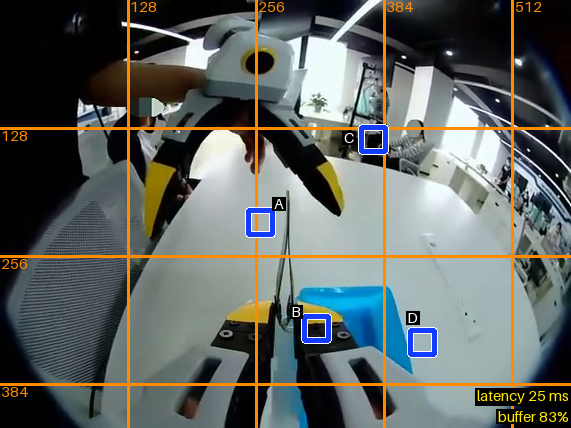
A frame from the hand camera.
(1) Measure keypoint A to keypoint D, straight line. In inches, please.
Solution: Around 14.2 inches.
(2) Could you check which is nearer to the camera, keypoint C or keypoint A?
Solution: Looks like keypoint A.
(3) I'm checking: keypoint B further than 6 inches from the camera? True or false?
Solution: False
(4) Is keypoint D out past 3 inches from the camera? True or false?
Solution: True
